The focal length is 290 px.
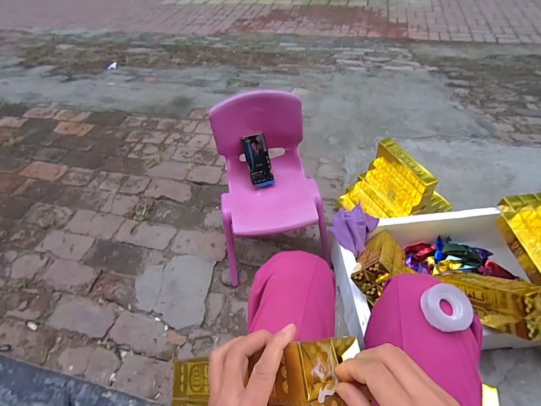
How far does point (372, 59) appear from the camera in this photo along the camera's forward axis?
6.933ft

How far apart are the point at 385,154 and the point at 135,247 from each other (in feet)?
3.20

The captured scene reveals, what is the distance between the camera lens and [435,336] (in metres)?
0.39

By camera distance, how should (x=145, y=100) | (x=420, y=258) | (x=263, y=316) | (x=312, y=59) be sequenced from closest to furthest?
(x=263, y=316) < (x=420, y=258) < (x=145, y=100) < (x=312, y=59)

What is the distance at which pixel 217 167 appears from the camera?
51.43 inches

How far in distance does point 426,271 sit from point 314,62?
5.852ft

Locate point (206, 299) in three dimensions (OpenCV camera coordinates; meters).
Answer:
(-0.211, 0.319, 0.959)

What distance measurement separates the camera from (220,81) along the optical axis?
6.157ft

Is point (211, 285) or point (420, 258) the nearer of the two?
point (420, 258)

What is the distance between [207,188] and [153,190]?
23.9 cm

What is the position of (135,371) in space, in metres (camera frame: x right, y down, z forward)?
(-0.396, 0.496, 0.847)

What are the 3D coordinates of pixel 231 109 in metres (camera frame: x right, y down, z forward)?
(-0.113, -0.270, 0.837)

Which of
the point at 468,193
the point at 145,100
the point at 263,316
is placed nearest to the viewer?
the point at 263,316

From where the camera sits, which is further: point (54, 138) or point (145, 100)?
point (145, 100)

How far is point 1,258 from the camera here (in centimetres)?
112.7

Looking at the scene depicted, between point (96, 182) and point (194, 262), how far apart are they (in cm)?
67.3

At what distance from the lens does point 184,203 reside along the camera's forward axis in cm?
123.1

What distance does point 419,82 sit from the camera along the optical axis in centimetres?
176.2

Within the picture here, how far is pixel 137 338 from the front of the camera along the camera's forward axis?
90.8 centimetres

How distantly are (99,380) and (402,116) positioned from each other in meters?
1.60

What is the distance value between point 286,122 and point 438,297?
2.088 feet

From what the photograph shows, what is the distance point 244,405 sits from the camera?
0.23 m

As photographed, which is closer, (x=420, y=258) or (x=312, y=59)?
(x=420, y=258)
